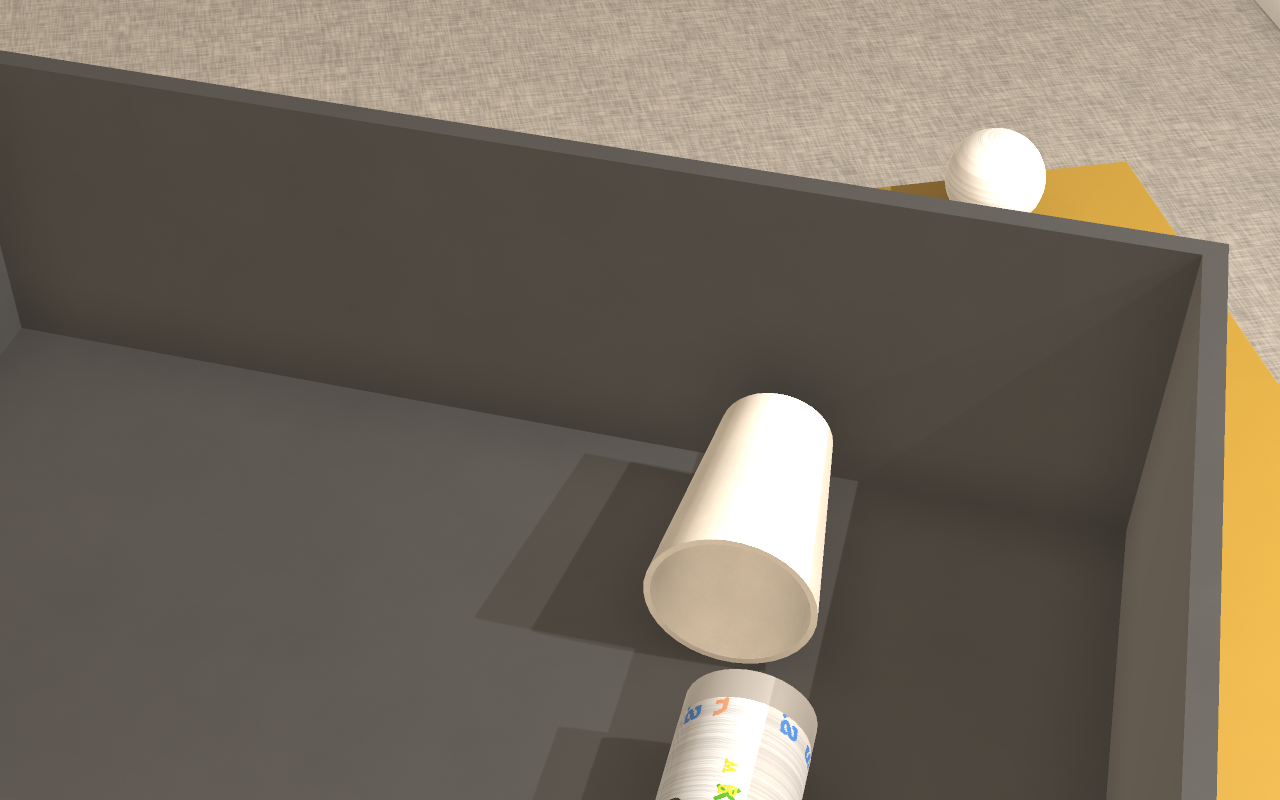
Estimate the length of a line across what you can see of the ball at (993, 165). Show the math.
Physical size ≈ 5.4 cm
Endpoints: (949, 159), (1045, 174)
Apparent size = √((1045 − 949)² + (174 − 159)²) = 97 px
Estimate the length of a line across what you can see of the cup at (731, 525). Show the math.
Physical size ≈ 6.8 cm
Endpoints: (672, 520), (824, 534)
Apparent size = √((824 − 672)² + (534 − 520)²) = 153 px
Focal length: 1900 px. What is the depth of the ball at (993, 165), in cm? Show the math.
Depth = focal length × physical size / apparent size = 1900 × 5.4 / 97 = 105.8 cm
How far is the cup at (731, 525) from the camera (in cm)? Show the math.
Depth = focal length × physical size / apparent size = 1900 × 6.8 / 153 = 84.4 cm
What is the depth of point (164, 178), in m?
0.912
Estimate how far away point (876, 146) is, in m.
2.488
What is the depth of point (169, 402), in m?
0.965
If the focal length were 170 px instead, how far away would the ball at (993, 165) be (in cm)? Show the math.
Depth = focal length × physical size / apparent size = 170 × 5.4 / 97 = 9.5 cm
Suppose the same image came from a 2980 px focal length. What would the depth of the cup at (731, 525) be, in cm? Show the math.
Depth = focal length × physical size / apparent size = 2980 × 6.8 / 153 = 132.4 cm
